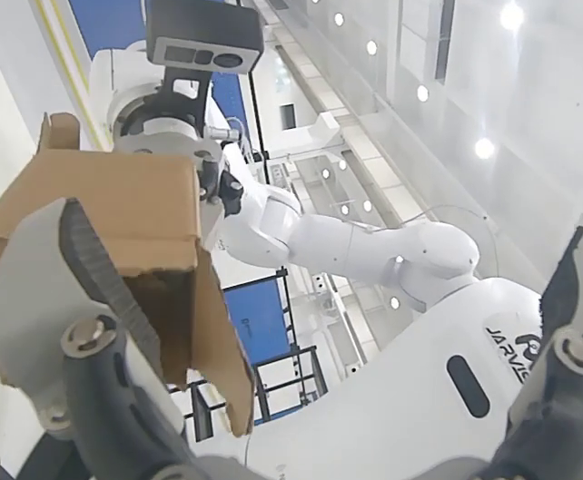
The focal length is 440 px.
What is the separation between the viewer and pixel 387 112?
6.672 meters

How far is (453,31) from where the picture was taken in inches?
193.03

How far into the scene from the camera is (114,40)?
281.7 centimetres

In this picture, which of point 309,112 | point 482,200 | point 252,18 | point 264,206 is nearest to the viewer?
point 252,18

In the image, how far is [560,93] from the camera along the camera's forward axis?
3954 mm

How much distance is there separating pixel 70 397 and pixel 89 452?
1.0cm

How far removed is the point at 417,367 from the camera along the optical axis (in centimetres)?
49.6

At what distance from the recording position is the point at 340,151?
7.130m

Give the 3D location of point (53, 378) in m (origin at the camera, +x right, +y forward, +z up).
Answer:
(-0.041, 0.081, -0.024)

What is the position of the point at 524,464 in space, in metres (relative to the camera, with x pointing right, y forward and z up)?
(0.033, 0.060, -0.033)

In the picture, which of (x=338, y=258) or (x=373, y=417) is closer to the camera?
(x=373, y=417)

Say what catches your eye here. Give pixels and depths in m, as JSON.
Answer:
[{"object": "carton", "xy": [125, 214], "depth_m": 0.199}]

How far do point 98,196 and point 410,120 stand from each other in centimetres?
655.0

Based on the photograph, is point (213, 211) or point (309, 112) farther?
point (309, 112)

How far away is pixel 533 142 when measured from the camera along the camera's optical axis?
444.5 centimetres

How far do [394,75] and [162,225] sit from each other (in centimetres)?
667.6

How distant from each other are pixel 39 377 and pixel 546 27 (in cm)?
503.8

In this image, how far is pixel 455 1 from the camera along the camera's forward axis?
15.546 ft
